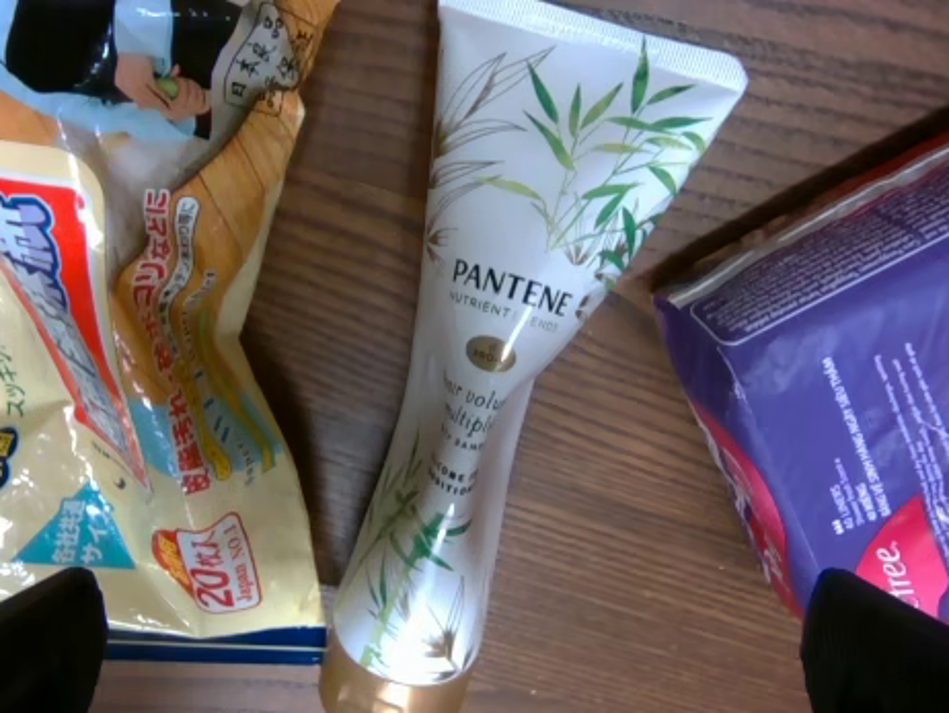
Seen from the wrist camera, is moving the tube toward the packet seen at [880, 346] a move to the right or to the left? Return JSON.
Answer:
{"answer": "right"}
Toward the packet in the image: is the tube moved up or down? Return JSON.
Answer:
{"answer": "down"}
Quick check: if the gripper pushes 6 inches straight ahead, do the fingertips go beyond the tube? Return JSON.
Answer:
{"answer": true}
